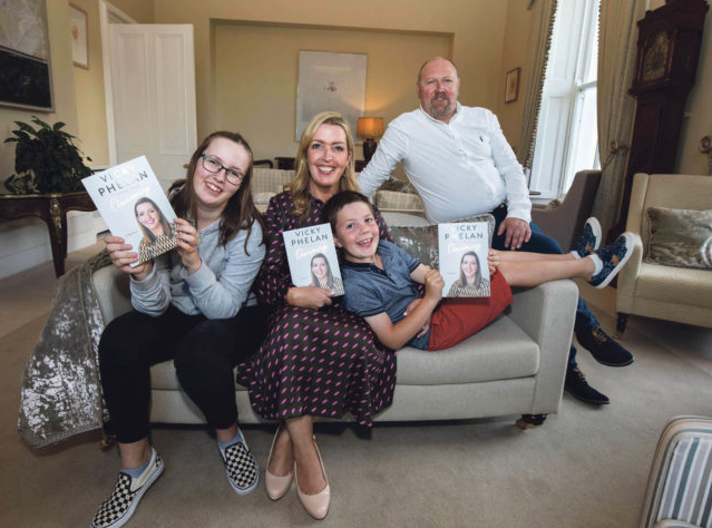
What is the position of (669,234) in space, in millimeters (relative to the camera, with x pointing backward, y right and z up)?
(-2626, 1824, 173)

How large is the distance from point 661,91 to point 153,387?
3667 millimetres

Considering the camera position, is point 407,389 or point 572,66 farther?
point 572,66

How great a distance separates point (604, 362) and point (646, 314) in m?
0.64

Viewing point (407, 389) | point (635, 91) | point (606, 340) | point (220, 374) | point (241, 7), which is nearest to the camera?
point (220, 374)

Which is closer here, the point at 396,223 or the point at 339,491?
the point at 339,491

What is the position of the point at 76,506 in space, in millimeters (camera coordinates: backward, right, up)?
(-1253, -790, -683)

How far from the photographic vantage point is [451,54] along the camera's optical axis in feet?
19.7

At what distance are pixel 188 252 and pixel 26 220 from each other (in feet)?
10.1

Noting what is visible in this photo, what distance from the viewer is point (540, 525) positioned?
1272mm

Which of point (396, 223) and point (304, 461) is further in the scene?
point (396, 223)

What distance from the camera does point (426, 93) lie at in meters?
2.11

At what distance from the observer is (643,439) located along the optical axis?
5.52 ft

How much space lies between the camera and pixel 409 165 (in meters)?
2.19

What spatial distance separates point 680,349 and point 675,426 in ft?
6.98

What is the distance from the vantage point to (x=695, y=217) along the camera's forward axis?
2582 millimetres

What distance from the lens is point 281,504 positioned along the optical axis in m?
1.30

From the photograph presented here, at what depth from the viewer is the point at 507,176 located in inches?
86.0

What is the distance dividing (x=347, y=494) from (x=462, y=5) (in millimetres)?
6174

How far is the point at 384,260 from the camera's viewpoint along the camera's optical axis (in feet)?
5.00

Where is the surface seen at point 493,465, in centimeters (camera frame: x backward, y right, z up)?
(-151, 46, -67)

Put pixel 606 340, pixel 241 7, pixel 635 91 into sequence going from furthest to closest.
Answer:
pixel 241 7 > pixel 635 91 > pixel 606 340

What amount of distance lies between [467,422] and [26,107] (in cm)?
377
